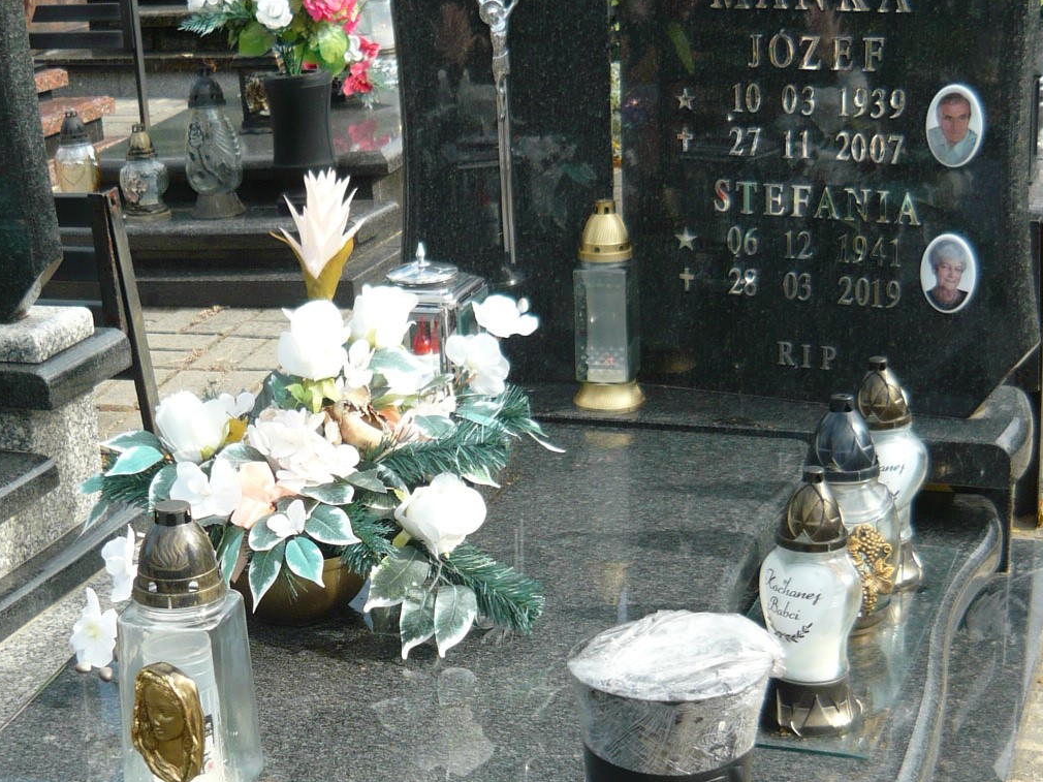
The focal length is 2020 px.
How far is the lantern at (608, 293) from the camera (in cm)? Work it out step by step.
Opposite edges: (607, 199), (609, 413)
Physical size ≈ 33.4 cm
Size in the image = √((609 - 607)² + (413 - 199)²) = 214 px
Distance = focal length · physical size / size in the image = 2020 · 33.4 / 214 = 315.3 cm
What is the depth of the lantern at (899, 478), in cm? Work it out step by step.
Opposite edges: (875, 355), (922, 581)
Physical size ≈ 31.1 cm
Size in the image = √((922 - 875)² + (581 - 355)²) = 231 px
Distance = focal length · physical size / size in the image = 2020 · 31.1 / 231 = 272.0 cm
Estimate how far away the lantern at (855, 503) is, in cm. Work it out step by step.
Opposite edges: (829, 401), (891, 593)
Physical size ≈ 25.9 cm
Size in the image = √((891 - 829)² + (593 - 401)²) = 202 px
Distance = focal length · physical size / size in the image = 2020 · 25.9 / 202 = 259.0 cm
